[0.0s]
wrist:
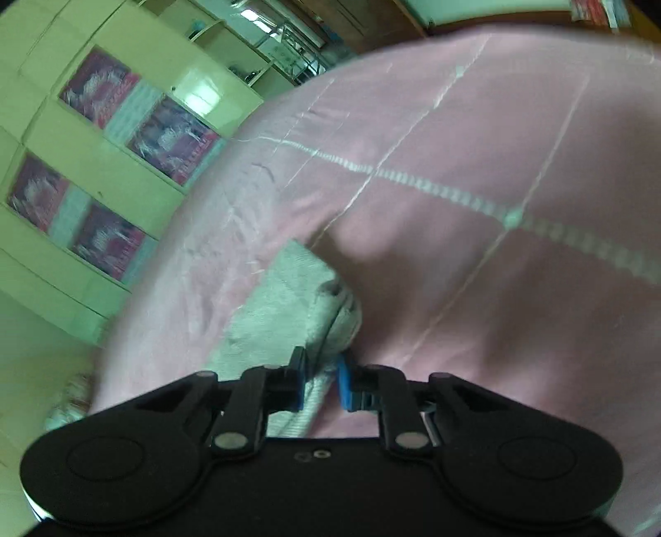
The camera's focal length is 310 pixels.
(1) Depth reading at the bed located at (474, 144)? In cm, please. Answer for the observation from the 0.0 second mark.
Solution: about 18.2cm
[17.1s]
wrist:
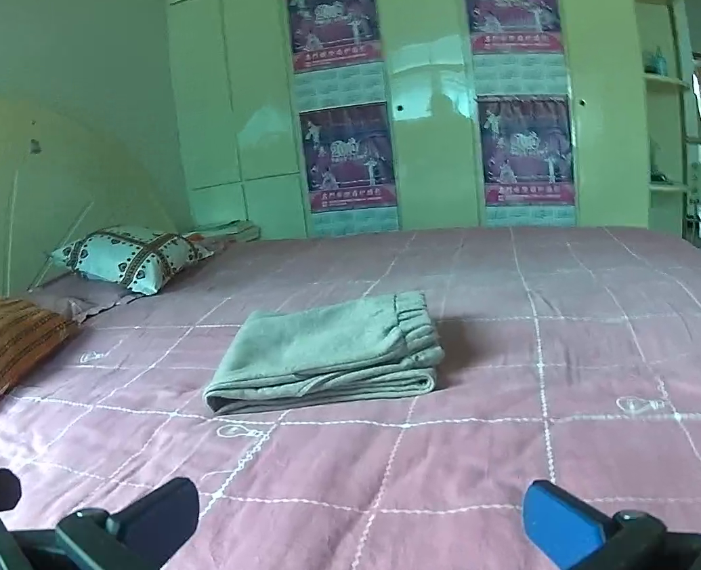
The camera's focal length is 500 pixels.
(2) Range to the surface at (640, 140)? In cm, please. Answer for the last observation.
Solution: about 177.4cm
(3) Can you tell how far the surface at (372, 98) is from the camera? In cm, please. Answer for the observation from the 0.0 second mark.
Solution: about 33.8cm
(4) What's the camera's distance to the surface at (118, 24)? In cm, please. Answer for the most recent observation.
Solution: about 174.4cm
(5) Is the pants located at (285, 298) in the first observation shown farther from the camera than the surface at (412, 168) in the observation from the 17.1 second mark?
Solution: no
